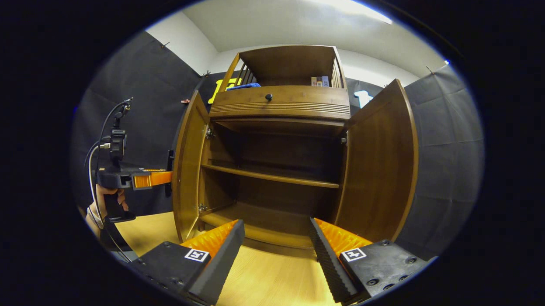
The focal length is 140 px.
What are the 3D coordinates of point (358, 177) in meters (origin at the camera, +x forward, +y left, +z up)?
(0.285, -0.204, -0.065)

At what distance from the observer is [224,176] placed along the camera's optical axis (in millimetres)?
739

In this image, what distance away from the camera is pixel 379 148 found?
202 millimetres

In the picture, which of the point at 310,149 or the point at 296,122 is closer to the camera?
the point at 296,122

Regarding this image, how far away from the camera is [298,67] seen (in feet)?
2.46

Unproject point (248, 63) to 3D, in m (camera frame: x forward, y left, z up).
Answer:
(0.768, 0.169, 0.704)

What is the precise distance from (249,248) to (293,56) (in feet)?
3.84

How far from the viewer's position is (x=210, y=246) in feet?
0.26

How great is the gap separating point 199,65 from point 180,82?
44.5 cm

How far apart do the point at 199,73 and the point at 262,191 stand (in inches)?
59.84

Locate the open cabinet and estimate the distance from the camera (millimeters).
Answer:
(279, 106), 480 millimeters

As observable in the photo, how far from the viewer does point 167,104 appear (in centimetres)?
85.9

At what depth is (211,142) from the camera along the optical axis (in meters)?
0.60

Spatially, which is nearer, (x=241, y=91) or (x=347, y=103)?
(x=347, y=103)

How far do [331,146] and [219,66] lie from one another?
4.919ft

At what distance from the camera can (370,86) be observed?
911 millimetres

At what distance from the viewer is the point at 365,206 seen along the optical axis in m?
0.22

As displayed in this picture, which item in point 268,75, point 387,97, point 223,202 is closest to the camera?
point 387,97
